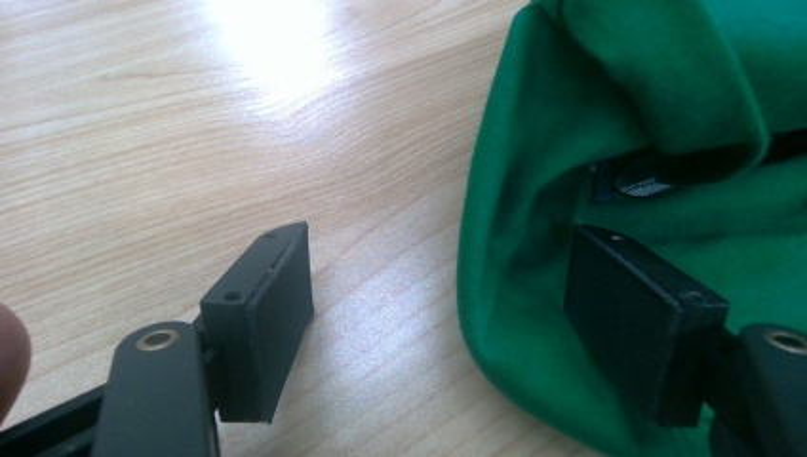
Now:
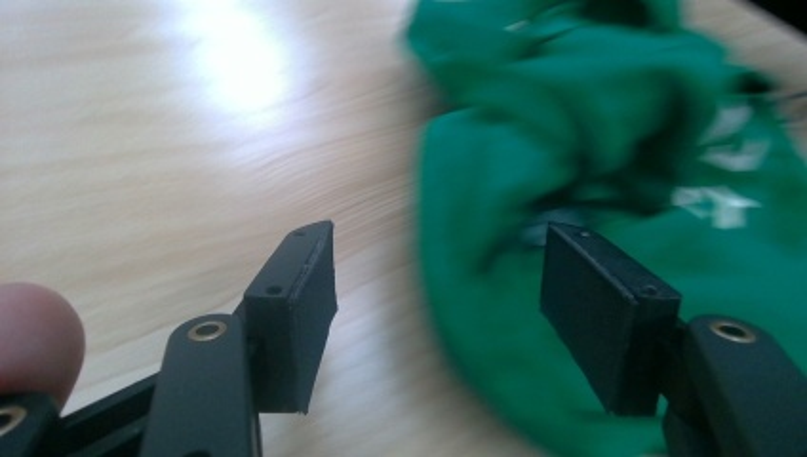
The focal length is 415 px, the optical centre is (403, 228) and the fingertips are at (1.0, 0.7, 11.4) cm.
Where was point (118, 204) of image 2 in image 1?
[138, 172]
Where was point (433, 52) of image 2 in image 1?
out of view
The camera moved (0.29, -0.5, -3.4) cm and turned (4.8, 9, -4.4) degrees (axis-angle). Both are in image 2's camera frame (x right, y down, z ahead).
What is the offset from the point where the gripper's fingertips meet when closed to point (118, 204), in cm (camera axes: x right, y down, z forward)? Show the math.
In image 1: (138, 172)
Lens distortion: small
Without the rotation = (138, 172) rotated by (-4.8, -9, 4.4) degrees = (43, 177)
Parallax in x = 43 - 118 = -75 px
Pixels from centre = 43 - 403 = -360 px
Depth = (focal length × move right - pixels from centre × move ahead) / parallax = (415 × 0.29 - (-360) × (-3.4)) / (-75) = (120.35 - 1224) / (-75) = -1103.65 / (-75) = 14.7 cm
Right of the camera = (x - centre x) × depth / focal length = (118 - 403) × 14.7 / 415 = -10.1 cm
Down from the camera = (y - centre y) × depth / focal length = (204 - 228) × 14.7 / 415 = -0.9 cm
Offset = (right, down, depth) - fingertips = (-10.1, -0.9, 14.7) - (1.0, 0.7, 11.4) = (-11.1, -1.6, 3.3) cm
Between the fingers? no
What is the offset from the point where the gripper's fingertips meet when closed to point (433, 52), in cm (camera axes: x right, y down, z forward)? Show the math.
In image 1: out of view, so can't triangulate
Estimated depth ≈ 20.0 cm
Right of the camera = (x - centre x) × depth / focal length = (433 - 403) × 20.0 / 415 = 1.4 cm
Down from the camera = (y - centre y) × depth / focal length = (52 - 228) × 20.0 / 415 = -8.5 cm
Offset = (right, down, depth) - fingertips = (1.4, -8.5, 20.0) - (1.0, 0.7, 11.4) = (0.4, -9.2, 8.6) cm
Between the fingers? no
